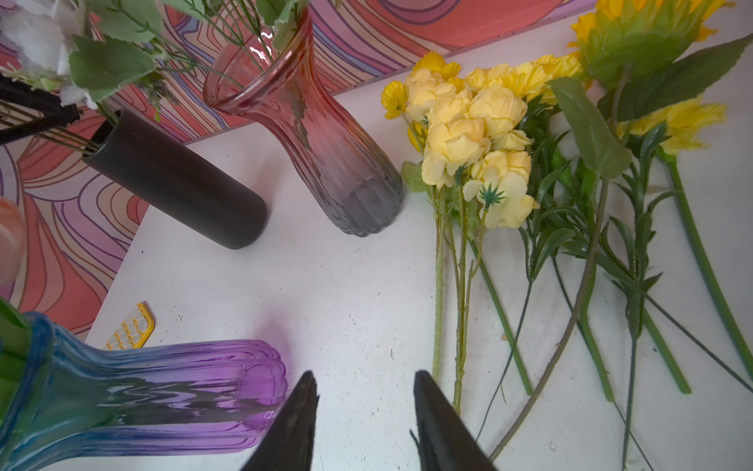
Expressed in the hand's own frame, the displacement to the stem at pixel (605, 182) is 19.6 centimetres right, 2.8 centimetres up and 14.9 centimetres forward.
Considering the black vase at pixel (142, 159) and the purple vase at pixel (349, 174), the one nearest the gripper tips turns out to be the purple vase.
